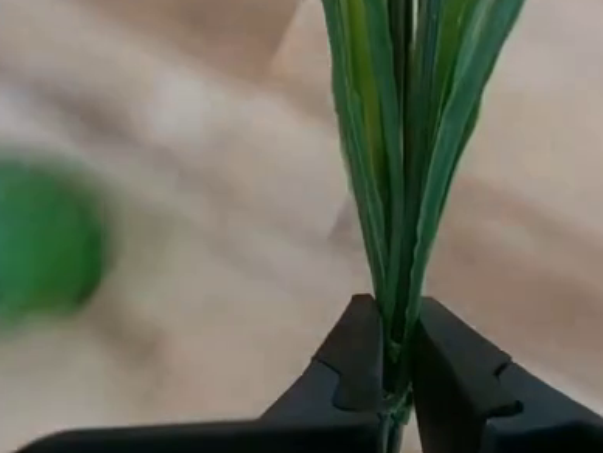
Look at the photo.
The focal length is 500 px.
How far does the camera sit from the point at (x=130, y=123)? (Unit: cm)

20.2cm.

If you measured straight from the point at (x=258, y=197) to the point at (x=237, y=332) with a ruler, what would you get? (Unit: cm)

5.1cm.

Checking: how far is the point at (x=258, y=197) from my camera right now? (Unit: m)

0.191m.

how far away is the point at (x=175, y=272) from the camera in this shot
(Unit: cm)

19.9cm.

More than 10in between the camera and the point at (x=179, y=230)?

No.

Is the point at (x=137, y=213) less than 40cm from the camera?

Yes.

